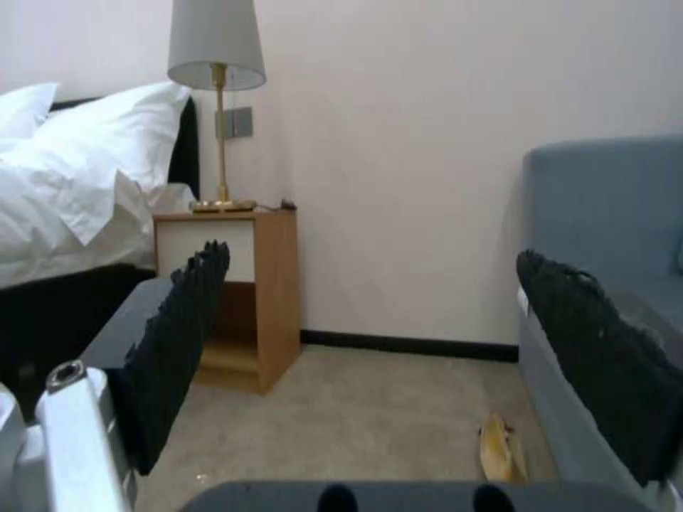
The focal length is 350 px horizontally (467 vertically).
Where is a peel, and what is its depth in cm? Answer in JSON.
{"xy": [501, 449], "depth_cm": 77.0}
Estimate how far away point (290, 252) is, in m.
1.278
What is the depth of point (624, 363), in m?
0.079
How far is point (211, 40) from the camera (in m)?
1.051
